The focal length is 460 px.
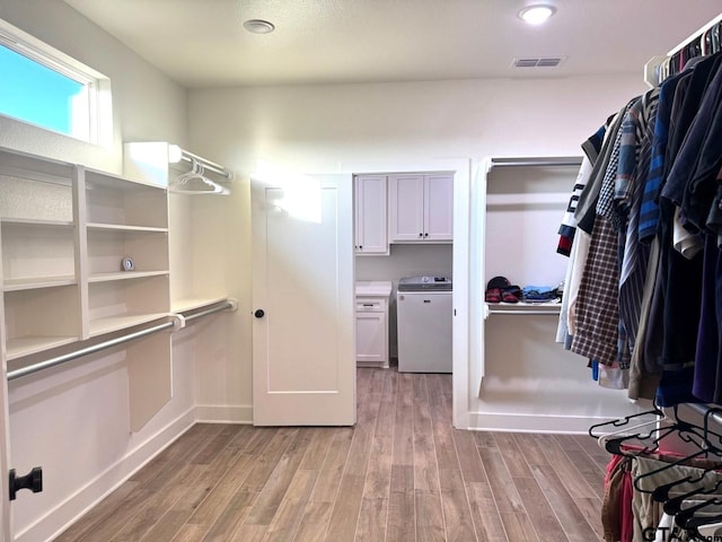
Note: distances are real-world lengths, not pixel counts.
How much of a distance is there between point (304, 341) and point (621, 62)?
2.95 m

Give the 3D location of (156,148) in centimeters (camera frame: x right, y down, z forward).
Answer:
(-123, -73, 276)

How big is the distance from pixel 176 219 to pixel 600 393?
11.1 ft

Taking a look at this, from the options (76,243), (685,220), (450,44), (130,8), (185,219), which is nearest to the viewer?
(685,220)

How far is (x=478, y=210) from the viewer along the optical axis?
330cm

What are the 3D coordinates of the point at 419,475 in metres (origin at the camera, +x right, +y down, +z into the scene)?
(0.35, 1.22, 2.74)

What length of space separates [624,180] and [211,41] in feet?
8.00

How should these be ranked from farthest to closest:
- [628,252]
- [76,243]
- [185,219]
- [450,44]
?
[185,219] > [450,44] > [76,243] > [628,252]

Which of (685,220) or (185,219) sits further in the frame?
(185,219)

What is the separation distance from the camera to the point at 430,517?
91.0 inches

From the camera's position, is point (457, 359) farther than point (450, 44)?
Yes

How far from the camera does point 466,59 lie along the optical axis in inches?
118

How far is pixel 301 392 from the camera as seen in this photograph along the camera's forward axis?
11.6 ft

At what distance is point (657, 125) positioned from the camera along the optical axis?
1.20 meters

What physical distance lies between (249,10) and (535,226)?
7.65 ft

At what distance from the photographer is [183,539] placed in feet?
7.03

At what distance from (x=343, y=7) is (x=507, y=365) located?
8.63 ft

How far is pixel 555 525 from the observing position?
7.35 ft

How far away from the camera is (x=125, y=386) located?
2.72 m

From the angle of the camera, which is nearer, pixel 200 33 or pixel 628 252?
pixel 628 252

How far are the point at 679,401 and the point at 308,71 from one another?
2905 mm

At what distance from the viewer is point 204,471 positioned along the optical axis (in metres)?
2.82

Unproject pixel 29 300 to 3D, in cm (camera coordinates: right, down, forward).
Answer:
(-142, 13, 197)
